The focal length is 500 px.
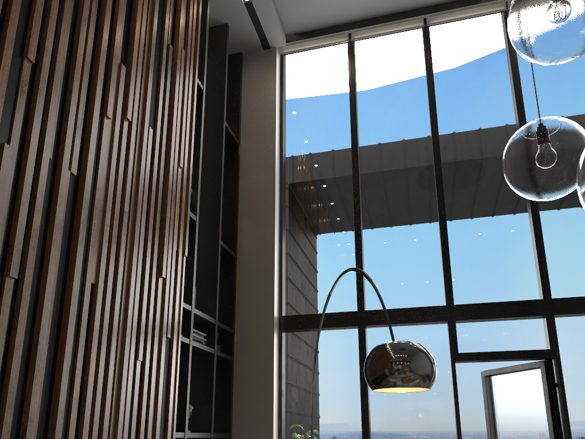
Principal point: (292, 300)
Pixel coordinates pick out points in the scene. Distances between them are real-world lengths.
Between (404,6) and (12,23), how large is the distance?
467cm

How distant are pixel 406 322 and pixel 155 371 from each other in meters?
2.59

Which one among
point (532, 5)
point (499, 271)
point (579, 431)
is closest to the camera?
point (532, 5)

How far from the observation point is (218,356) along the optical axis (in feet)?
15.5

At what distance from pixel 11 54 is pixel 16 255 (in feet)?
2.95

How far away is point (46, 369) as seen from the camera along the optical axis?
7.66 feet

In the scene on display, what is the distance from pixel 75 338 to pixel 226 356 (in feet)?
7.85

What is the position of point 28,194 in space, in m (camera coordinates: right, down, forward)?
(-1.19, -0.48, 2.26)

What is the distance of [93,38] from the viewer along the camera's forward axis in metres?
2.88

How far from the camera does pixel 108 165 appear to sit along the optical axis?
290 cm

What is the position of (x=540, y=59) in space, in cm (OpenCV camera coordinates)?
(63, -62, 128)

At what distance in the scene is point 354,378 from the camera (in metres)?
4.96

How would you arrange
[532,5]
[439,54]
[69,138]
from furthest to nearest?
1. [439,54]
2. [69,138]
3. [532,5]

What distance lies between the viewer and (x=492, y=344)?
185 inches

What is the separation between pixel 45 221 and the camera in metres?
2.40

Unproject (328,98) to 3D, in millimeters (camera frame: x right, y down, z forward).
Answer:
(419, -2375, 5872)

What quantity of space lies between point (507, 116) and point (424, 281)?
6.50ft

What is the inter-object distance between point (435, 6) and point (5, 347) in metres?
5.66

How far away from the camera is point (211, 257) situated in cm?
486

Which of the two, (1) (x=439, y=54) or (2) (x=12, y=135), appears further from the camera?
(1) (x=439, y=54)

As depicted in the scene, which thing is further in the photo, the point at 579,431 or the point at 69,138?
the point at 579,431

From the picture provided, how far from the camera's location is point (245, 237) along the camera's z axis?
537cm
